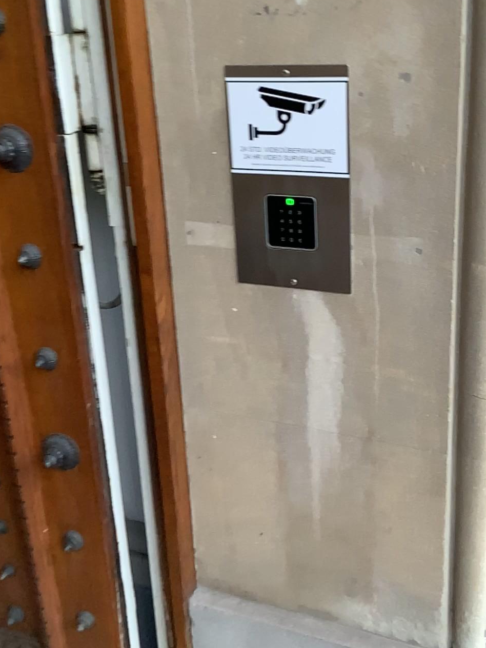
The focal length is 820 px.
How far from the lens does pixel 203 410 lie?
4.94 ft

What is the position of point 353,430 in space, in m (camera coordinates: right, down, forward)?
(0.18, 0.18, 1.37)

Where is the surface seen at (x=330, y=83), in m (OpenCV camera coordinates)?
(0.13, -0.35, 1.17)

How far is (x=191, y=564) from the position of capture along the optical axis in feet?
5.43

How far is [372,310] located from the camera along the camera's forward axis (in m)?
1.27

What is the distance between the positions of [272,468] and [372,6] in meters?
0.80

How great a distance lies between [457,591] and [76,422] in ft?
2.41

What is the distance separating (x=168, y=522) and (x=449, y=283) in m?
0.76

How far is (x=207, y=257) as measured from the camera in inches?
54.2

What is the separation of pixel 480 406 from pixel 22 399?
81 cm

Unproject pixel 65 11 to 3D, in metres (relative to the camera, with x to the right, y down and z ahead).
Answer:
(-0.31, -0.55, 1.43)

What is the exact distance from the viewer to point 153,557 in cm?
180

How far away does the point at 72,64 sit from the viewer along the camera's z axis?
1.37 meters

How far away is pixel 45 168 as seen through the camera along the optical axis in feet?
4.40

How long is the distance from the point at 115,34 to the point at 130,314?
48cm

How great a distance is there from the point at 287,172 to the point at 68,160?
0.37 meters

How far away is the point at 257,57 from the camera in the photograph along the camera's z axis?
1208mm

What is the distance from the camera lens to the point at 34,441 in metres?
1.56
